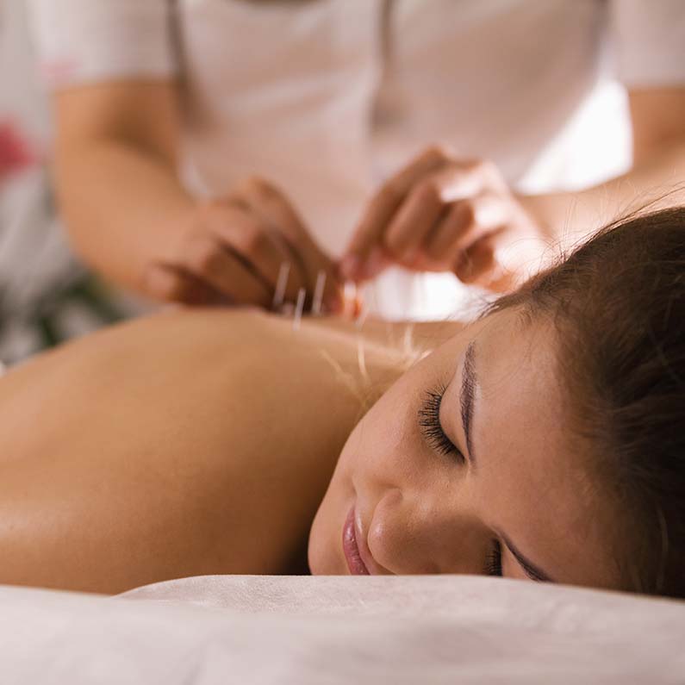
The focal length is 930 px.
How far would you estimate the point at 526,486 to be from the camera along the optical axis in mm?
492

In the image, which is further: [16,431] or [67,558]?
[16,431]

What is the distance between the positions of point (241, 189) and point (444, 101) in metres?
0.40

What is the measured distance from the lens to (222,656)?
1.22 feet

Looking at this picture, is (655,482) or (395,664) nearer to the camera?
(395,664)

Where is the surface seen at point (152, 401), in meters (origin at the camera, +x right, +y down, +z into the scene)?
(-0.15, 0.05, 0.73)

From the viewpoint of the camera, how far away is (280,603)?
470 mm

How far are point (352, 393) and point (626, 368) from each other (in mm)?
303

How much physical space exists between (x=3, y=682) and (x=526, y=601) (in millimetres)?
229

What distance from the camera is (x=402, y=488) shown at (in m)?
0.58

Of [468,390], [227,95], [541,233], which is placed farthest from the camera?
[227,95]

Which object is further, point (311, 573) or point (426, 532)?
point (311, 573)

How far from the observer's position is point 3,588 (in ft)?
1.53

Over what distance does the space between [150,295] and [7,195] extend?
53 centimetres

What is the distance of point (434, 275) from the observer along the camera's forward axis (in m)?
1.25

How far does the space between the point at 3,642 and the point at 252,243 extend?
477mm

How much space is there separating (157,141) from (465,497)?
2.73 feet

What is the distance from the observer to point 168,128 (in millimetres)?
1227

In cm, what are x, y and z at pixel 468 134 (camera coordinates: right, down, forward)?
(17, -27, 123)

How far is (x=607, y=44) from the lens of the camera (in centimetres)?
124

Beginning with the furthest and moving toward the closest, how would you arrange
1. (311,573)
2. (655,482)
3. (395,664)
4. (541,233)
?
1. (541,233)
2. (311,573)
3. (655,482)
4. (395,664)

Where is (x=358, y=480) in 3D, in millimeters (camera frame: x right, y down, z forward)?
(10, 90, 609)

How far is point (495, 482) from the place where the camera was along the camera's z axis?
0.51 metres
